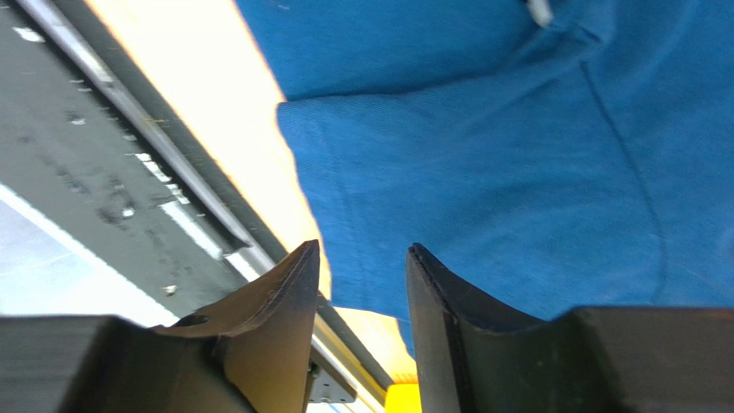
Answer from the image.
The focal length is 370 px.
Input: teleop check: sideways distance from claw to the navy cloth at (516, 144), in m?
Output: About 0.073 meters to the right.
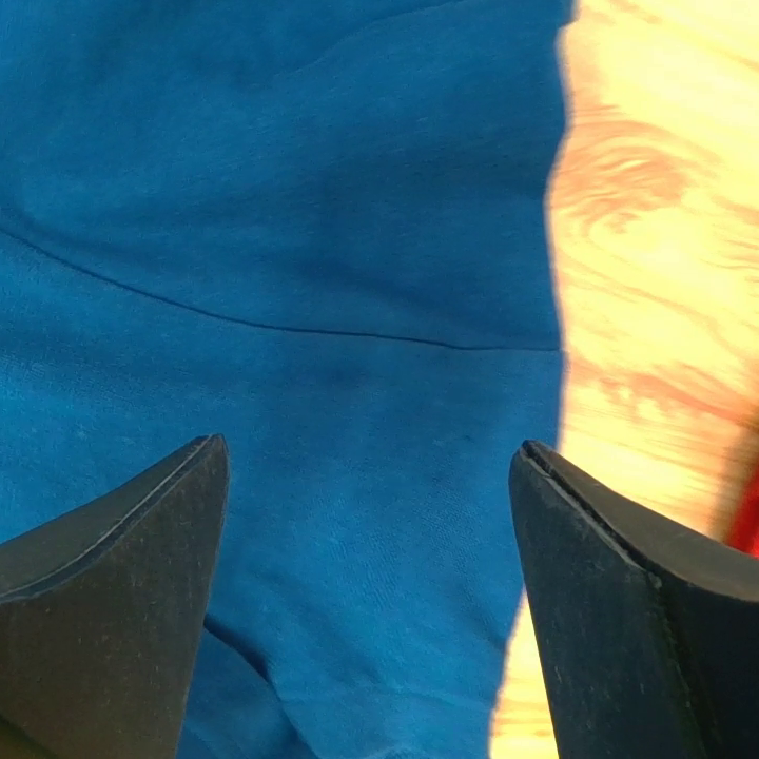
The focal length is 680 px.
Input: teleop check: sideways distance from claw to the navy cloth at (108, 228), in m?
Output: About 0.067 meters to the left.
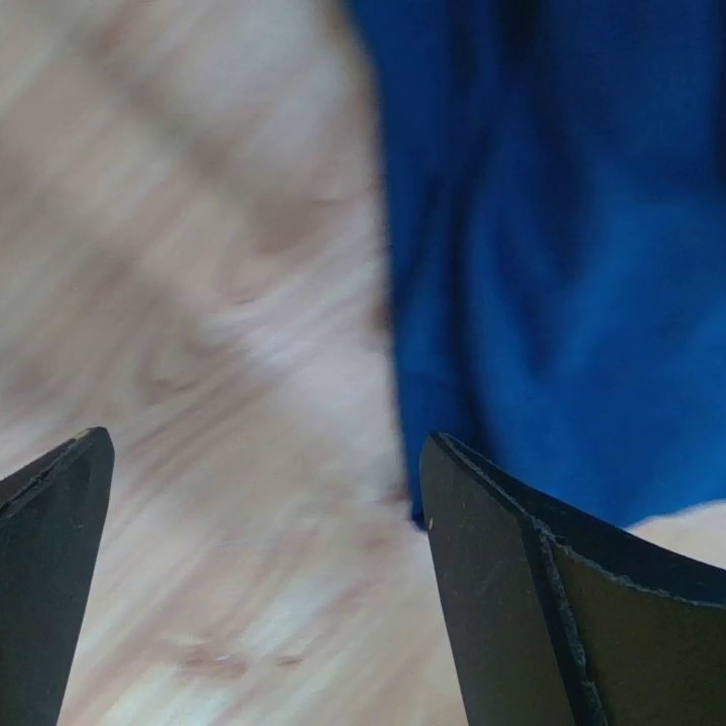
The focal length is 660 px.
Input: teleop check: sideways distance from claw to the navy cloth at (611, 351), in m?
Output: About 0.112 meters to the right.
